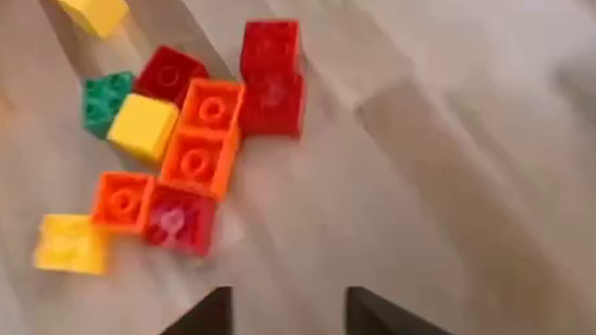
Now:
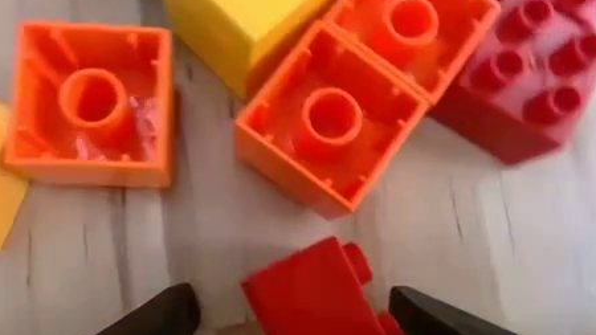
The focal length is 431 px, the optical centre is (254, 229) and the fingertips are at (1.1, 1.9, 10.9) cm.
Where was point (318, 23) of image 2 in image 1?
[174, 132]
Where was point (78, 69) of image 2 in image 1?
[116, 191]
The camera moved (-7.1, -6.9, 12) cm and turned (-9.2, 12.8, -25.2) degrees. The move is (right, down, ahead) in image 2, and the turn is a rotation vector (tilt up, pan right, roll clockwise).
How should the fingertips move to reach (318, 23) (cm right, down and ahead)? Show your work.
In image 1: (174, 132)
Lens distortion: small
Corrected for the turn = (174, 132) rotated by (9.2, -12.8, 25.2) degrees = (136, -1)
Shift in x = 136 - 318 = -182 px
Pixels from centre = 136 - 254 = -118 px
Depth = (focal length * move right - pixels from centre * move ahead) / shift = (431 * (-7.1) - (-118) * 12) / (-182) = (-3060.1 - (-1416)) / (-182) = -1644.1 / (-182) = 9.0 cm
Right of the camera = (x - centre x) * depth / focal length = (318 - 254) * 9.0 / 431 = 1.3 cm
Down from the camera = (y - centre y) * depth / focal length = (23 - 229) * 9.0 / 431 = -4.3 cm
From the fingertips = (right, down, depth) - fingertips = (1.3, -4.3, 9.0) - (1.1, 1.9, 10.9) = (0.2, -6.2, -1.9) cm
If I closed now, would that point be between the fingertips? no
